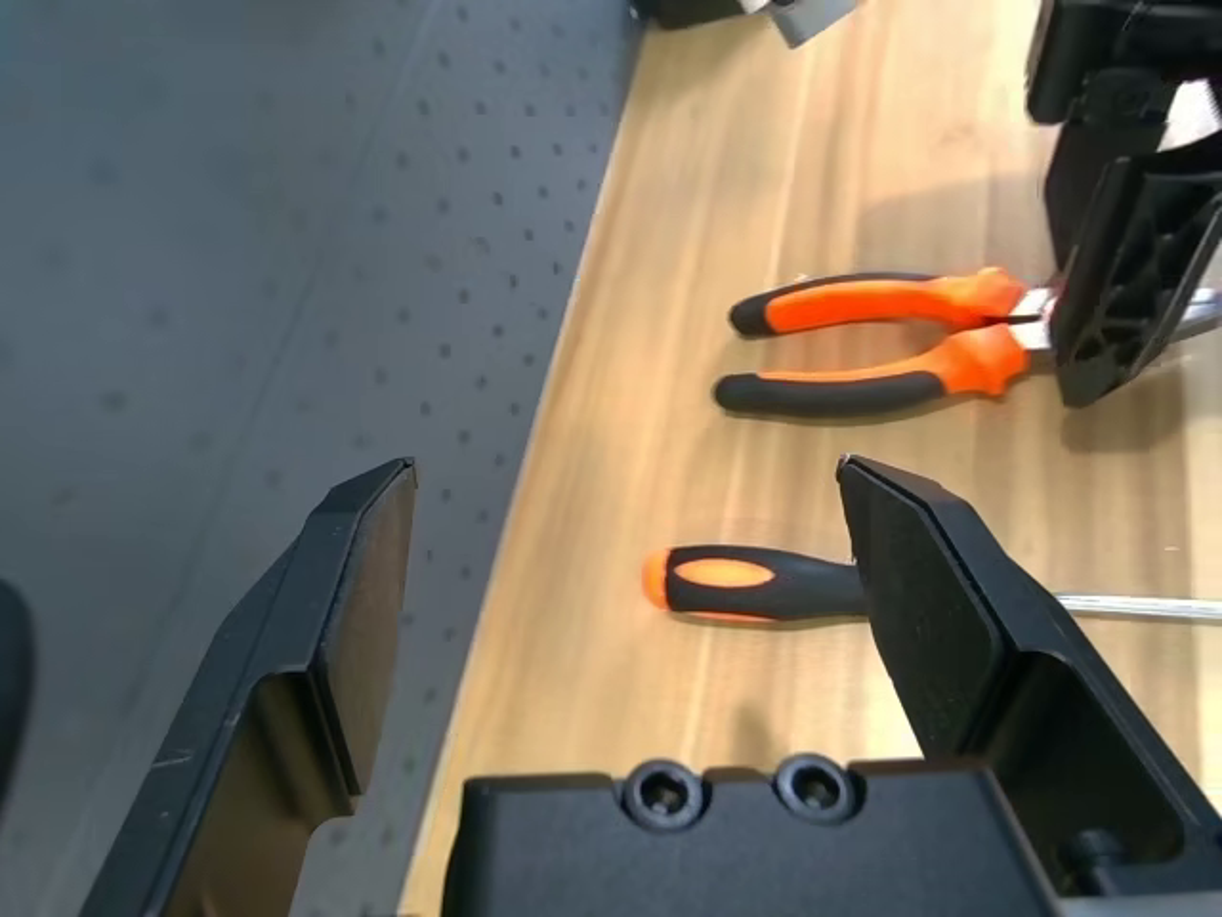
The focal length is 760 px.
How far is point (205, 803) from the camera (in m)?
0.067
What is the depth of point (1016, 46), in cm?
32.0
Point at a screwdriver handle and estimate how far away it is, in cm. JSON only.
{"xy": [736, 583], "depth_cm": 25.1}
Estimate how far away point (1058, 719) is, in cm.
8.0
